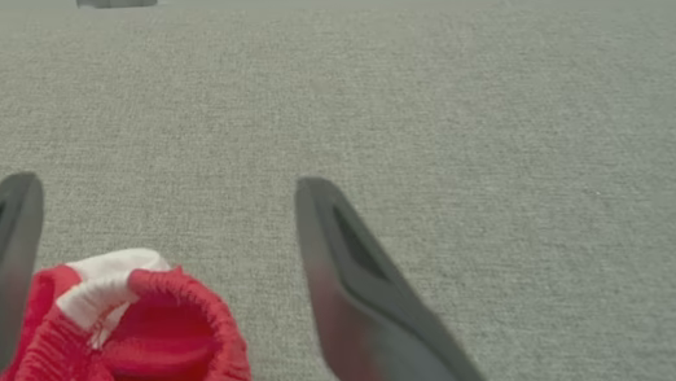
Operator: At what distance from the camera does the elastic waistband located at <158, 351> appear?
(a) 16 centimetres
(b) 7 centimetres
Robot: a
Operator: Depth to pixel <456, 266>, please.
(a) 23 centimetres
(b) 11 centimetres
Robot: a
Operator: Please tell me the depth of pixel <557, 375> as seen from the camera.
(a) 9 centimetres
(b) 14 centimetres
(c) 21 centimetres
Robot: c
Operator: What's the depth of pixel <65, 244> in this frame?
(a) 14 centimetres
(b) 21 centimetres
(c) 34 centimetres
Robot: b
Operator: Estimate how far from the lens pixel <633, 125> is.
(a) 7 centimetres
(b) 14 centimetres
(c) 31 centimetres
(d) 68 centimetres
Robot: c
